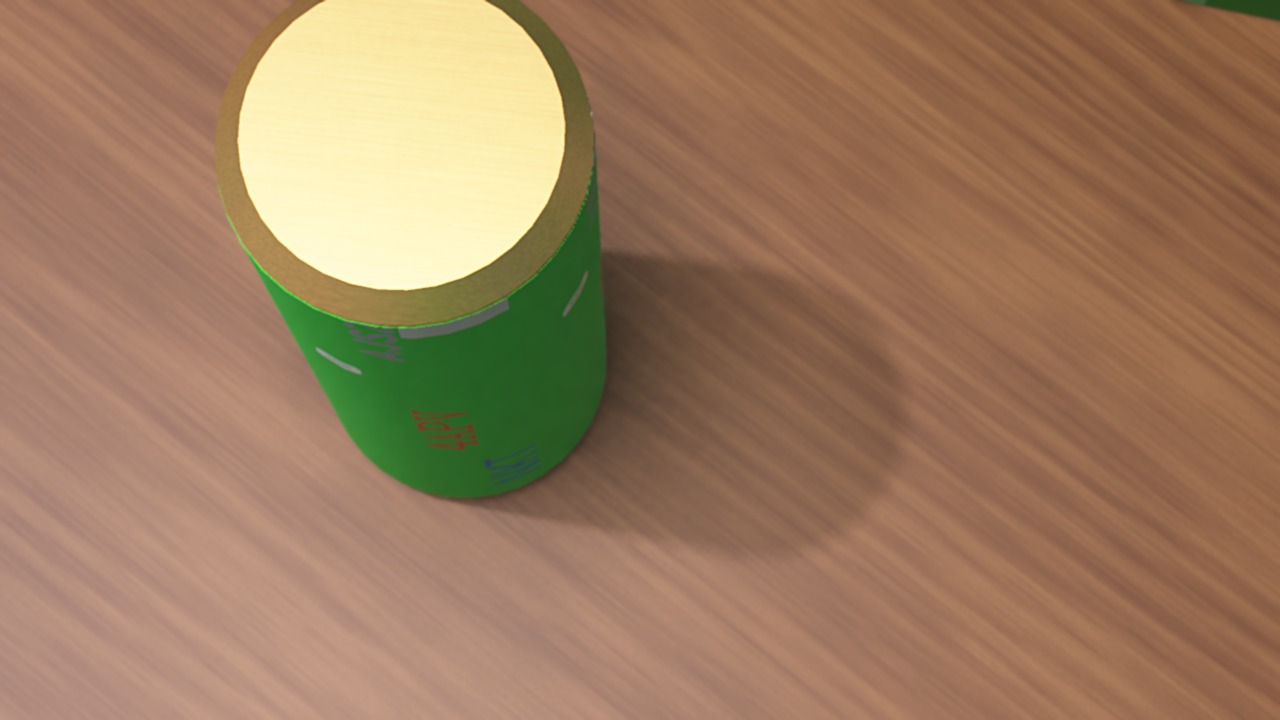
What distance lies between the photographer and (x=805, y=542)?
0.446m

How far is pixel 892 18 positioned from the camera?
47.2cm

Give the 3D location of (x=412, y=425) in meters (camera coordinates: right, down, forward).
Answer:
(-0.037, 0.011, 0.384)

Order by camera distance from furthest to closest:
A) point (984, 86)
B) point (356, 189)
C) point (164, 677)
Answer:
point (984, 86), point (164, 677), point (356, 189)

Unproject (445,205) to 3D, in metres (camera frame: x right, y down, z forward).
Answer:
(-0.027, -0.021, 0.322)

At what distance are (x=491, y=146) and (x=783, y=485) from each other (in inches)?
5.67

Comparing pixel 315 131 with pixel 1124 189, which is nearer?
pixel 315 131

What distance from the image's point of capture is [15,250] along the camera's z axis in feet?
1.510

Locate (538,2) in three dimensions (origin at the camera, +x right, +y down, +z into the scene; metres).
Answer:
(-0.020, -0.072, 0.473)

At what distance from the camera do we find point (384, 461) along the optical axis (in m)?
0.430

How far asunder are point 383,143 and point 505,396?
6.3 cm

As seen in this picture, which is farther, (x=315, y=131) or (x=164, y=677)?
(x=164, y=677)

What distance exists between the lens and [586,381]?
16.28 inches

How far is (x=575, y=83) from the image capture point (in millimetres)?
329

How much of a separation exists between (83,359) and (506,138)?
16.1 cm

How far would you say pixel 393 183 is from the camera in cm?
32.3

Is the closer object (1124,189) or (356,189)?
(356,189)

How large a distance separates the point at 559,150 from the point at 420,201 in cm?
2.0

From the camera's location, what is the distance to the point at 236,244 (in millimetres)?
461

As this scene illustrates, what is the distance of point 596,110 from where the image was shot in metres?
0.467

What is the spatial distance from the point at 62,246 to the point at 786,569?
6.08 inches

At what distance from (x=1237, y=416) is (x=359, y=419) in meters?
0.171

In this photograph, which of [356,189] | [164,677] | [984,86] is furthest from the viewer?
[984,86]
